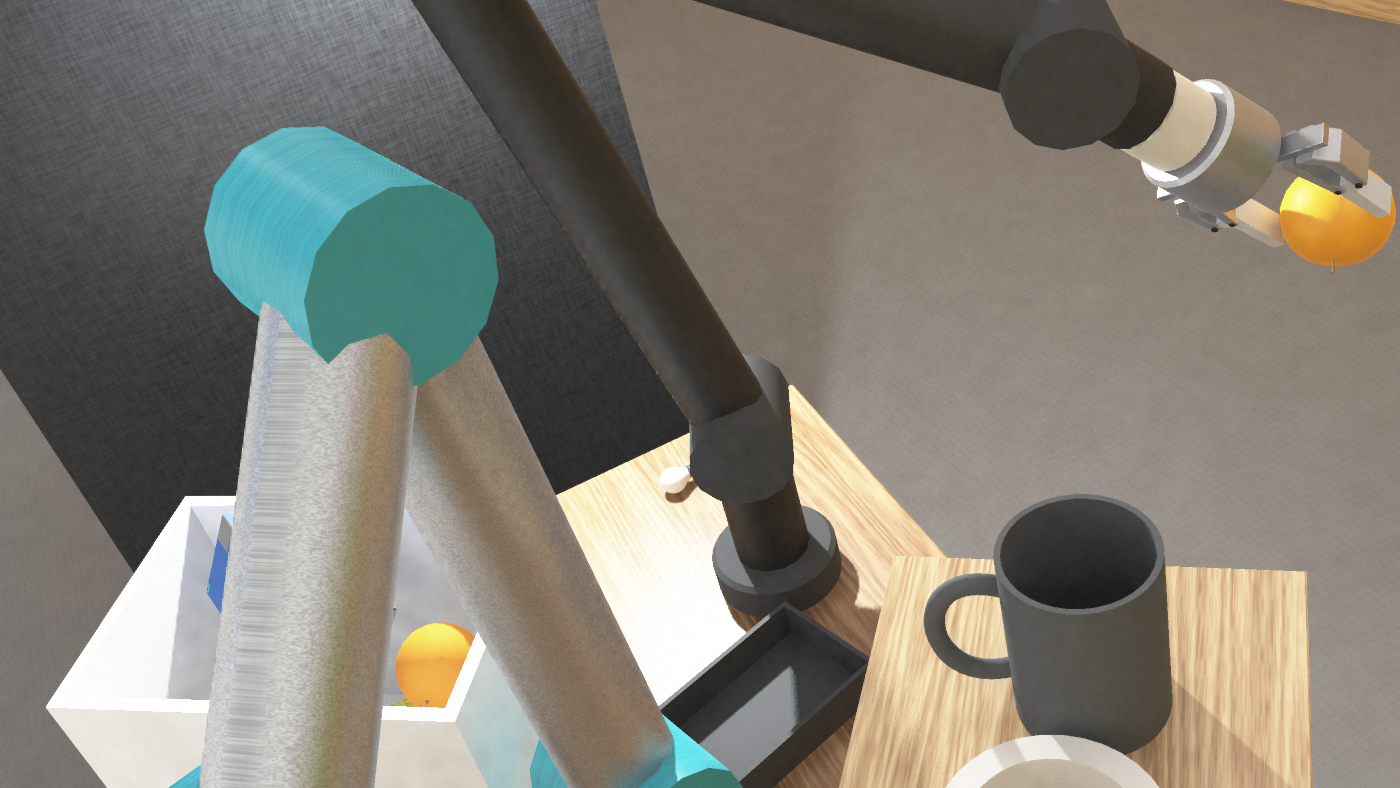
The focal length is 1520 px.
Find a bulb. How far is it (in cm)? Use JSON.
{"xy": [675, 478], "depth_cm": 134.5}
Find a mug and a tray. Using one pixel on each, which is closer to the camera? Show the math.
Mug: pixel (1074, 651), depth ≈ 65.5 cm
Tray: pixel (771, 697), depth ≈ 115.0 cm
Depths: 65.5 < 115.0
Closer to the camera: mug
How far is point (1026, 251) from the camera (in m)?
2.882
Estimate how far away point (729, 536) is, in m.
1.250
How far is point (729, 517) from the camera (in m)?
1.190
